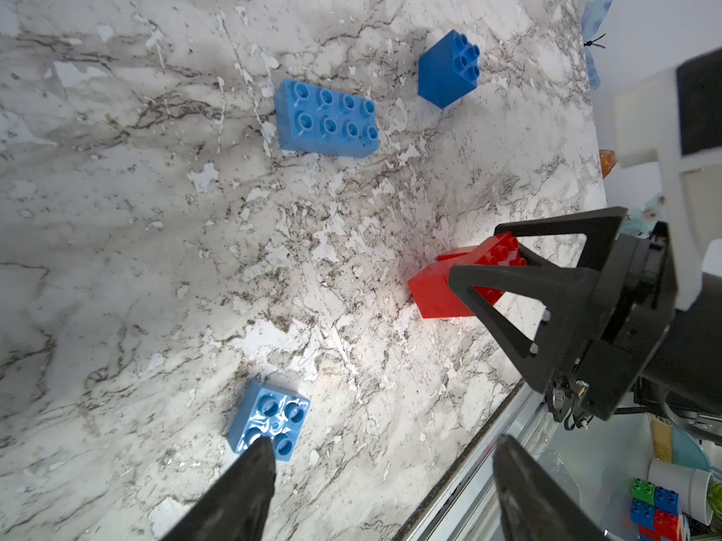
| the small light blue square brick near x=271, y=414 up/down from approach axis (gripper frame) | down by 1.9 inches |
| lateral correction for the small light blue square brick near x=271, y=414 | left |
